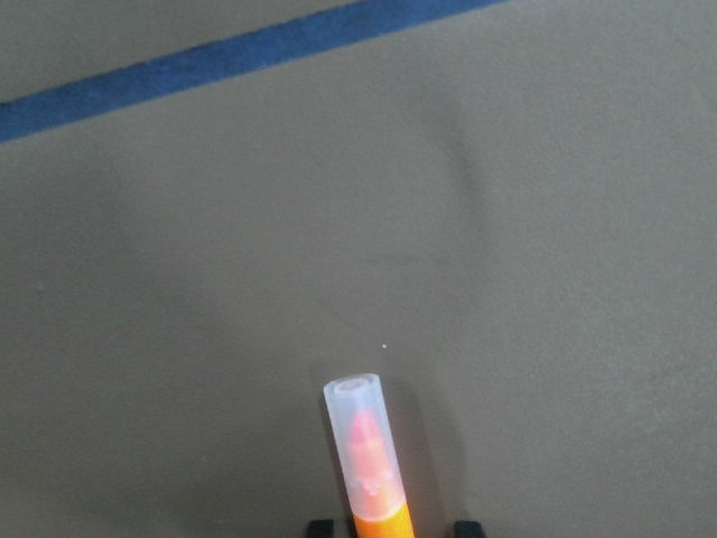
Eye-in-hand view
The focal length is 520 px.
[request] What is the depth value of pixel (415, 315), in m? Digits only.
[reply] 0.147
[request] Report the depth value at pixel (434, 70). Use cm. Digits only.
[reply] 14.0
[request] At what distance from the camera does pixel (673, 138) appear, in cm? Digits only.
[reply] 14.1
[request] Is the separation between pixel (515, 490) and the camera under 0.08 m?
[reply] nope
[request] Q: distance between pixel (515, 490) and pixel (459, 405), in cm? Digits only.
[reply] 3.1
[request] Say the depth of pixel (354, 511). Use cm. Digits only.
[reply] 14.4
